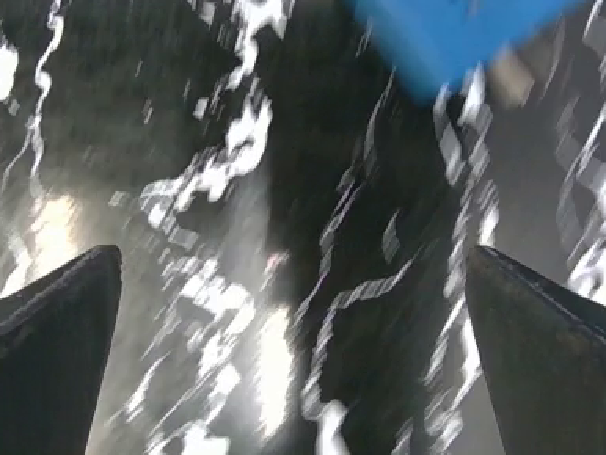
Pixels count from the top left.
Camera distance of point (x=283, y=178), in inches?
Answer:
9.9 in
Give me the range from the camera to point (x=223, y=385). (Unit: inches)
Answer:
10.6 in
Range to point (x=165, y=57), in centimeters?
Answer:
24.5 cm
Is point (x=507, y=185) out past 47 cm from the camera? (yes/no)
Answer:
no
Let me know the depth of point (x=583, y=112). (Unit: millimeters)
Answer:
243 mm
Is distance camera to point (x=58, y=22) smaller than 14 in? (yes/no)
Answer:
yes
